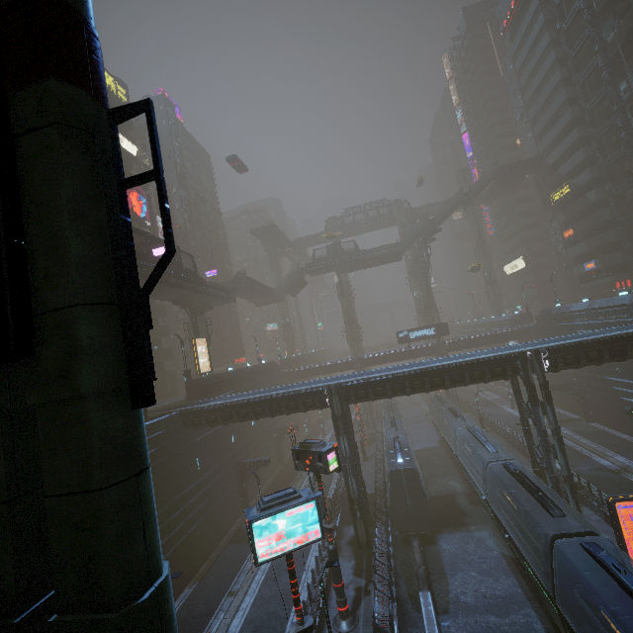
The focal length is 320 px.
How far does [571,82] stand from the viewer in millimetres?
44406

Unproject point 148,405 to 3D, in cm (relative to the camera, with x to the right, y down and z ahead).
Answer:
(-178, 94, 336)

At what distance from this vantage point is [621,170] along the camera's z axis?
41.5 meters

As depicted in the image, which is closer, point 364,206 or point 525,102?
point 525,102

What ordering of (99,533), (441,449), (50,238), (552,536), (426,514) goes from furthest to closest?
(441,449)
(426,514)
(552,536)
(50,238)
(99,533)

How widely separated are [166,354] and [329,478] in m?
25.9

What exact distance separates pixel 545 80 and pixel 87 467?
68.8 meters

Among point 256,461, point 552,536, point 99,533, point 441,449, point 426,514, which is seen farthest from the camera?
point 441,449

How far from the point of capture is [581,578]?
12156 mm

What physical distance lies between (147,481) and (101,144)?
384 cm

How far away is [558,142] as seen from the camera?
48.1 meters

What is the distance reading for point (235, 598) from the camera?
20.3m

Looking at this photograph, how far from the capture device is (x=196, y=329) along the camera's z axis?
123ft

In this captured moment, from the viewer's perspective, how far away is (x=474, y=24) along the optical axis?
72.2 m

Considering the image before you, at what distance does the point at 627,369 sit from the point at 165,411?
42.5m

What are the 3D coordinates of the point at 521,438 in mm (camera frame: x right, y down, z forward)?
(22229, 13230, 34281)

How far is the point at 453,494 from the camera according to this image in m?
29.8

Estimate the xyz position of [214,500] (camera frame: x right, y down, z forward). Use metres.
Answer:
(-8.92, 16.08, 27.59)

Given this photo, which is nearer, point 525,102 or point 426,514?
point 426,514

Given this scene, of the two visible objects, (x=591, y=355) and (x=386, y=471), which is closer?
(x=591, y=355)

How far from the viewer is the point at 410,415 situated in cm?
6006

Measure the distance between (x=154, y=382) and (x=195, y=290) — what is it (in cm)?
1367

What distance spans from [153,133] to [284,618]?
24.2 meters
